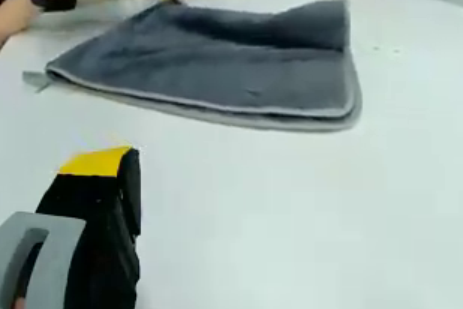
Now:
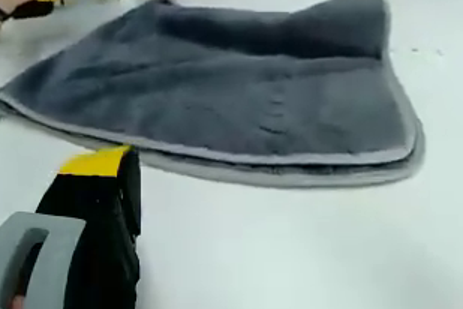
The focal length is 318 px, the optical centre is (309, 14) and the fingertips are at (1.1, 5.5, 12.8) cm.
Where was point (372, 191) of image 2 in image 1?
[318, 136]
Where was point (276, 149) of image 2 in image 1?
[253, 103]
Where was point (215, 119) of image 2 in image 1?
[214, 85]
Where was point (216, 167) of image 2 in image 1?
[212, 114]
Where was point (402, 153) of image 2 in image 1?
[340, 112]
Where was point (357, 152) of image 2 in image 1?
[305, 108]
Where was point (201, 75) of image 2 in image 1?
[205, 58]
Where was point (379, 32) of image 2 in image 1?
[341, 31]
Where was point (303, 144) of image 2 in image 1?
[271, 101]
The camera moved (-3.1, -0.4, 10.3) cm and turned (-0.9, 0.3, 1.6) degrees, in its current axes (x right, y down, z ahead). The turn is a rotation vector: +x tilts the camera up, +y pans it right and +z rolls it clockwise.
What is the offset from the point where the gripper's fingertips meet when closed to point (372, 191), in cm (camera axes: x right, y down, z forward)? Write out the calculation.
Match in image 1: (318, 136)
Lens distortion: too large to triangulate
Depth ≈ 17.0 cm
Right of the camera ≈ 3.9 cm
Down from the camera ≈ 10.8 cm
From the fingertips = (right, down, depth) − fingertips = (3.9, 10.8, 17.0) − (1.1, 5.5, 12.8) = (2.8, 5.3, 4.2) cm
Between the fingers? no
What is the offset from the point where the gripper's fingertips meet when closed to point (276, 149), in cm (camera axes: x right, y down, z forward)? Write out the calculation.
Match in image 1: (253, 103)
Lens distortion: large, but it has little effect on this depth
Corrected for the turn = (253, 103) rotated by (0.9, -0.3, -1.6) degrees = (254, 99)
Shift in y = 99 − 149 = -50 px
Pixels from centre = 99 − 14 = 85 px
Depth = (focal length × move down − pixels from centre × move ahead) / shift = (318 × (-0.4) − 85 × 10.3) / (-50) = (-127.2 − 875.5) / (-50) = -1002.7 / (-50) = 20.1 cm
Right of the camera ≈ -2.2 cm
Down from the camera ≈ 9.1 cm
From the fingertips = (right, down, depth) − fingertips = (-2.2, 9.1, 20.1) − (1.1, 5.5, 12.8) = (-3.3, 3.6, 7.3) cm
Between the fingers? no
